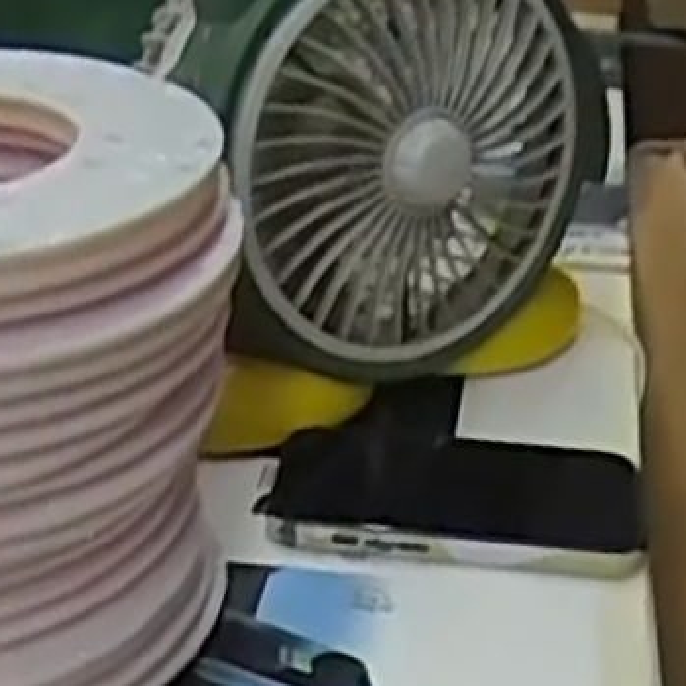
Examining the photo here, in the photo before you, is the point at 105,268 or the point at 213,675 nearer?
the point at 105,268

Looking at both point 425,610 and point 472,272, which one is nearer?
point 425,610

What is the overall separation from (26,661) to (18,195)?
0.494 ft

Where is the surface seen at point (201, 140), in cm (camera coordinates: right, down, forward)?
(-4.7, -6.7, 49.3)

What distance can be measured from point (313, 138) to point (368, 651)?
0.212 meters

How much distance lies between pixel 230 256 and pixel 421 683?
168mm

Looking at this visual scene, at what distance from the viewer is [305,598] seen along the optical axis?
58.1 centimetres

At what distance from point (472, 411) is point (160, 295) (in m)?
0.266

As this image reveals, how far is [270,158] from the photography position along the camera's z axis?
0.619 metres

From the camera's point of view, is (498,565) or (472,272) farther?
(472,272)

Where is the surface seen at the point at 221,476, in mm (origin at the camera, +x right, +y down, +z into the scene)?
(-54, 59, 663)

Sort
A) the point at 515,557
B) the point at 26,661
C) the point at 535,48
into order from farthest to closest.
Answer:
the point at 535,48
the point at 515,557
the point at 26,661

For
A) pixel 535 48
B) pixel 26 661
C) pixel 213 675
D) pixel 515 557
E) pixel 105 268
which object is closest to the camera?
pixel 105 268

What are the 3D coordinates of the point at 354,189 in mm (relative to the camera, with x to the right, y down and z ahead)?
(5, -65, 637)

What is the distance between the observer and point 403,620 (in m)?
0.568

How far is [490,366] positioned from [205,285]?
0.895 ft

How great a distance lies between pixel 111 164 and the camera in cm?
48.0

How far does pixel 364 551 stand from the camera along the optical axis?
60.1 centimetres

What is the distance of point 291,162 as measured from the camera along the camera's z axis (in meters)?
0.622

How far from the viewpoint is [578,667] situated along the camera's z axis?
0.556m

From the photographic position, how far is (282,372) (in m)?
0.661

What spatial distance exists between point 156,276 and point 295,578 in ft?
0.612

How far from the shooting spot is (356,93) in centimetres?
63.5
